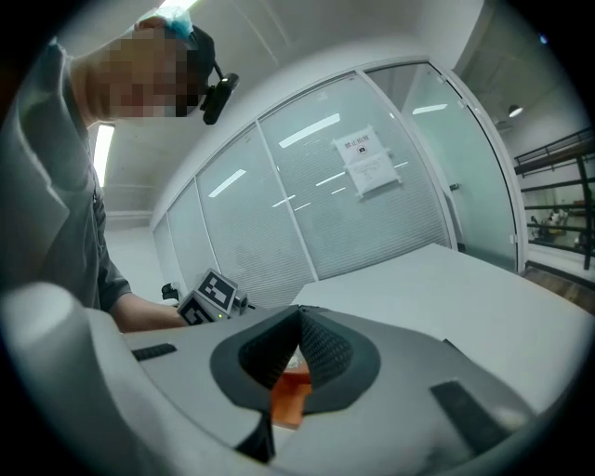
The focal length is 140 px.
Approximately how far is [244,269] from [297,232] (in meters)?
0.700

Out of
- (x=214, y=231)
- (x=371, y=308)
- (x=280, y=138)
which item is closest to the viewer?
(x=371, y=308)

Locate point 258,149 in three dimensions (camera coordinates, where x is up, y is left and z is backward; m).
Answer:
(0.815, 0.370, -1.176)

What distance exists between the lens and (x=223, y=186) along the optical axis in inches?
53.53

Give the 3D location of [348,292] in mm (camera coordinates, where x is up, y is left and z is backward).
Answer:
(-309, -270, -701)

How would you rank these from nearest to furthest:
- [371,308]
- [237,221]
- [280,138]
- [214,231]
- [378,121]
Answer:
[371,308], [378,121], [280,138], [237,221], [214,231]

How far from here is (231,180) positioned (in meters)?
1.315

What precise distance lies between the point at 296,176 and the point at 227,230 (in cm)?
90.1

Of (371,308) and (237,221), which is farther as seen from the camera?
(237,221)

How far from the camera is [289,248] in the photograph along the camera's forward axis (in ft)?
3.815

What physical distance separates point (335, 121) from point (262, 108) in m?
0.791

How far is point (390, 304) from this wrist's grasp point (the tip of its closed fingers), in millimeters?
549

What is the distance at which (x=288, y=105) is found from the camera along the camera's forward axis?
1.038 meters

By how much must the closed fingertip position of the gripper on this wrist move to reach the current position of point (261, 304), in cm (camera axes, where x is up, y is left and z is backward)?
(-66.5, 37.0, -123.3)

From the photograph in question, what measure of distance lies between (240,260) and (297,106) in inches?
63.02

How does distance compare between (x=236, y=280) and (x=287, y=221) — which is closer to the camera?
(x=287, y=221)

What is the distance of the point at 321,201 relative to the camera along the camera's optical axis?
3.419ft

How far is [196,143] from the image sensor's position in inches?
58.74

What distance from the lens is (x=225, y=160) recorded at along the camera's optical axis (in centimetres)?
132.9

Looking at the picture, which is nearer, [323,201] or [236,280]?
[323,201]

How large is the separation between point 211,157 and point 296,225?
133.6 cm

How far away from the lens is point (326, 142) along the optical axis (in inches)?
38.33

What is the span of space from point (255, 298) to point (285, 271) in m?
0.515

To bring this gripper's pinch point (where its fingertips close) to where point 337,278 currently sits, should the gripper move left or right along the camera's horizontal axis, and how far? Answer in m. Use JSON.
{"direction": "right", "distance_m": 0.292}

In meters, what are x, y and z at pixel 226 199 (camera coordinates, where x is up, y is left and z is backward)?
(0.379, 0.756, -1.358)

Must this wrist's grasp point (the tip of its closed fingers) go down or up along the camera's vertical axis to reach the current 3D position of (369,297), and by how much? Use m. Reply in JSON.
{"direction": "down", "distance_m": 0.234}

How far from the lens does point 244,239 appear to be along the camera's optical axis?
51.83 inches
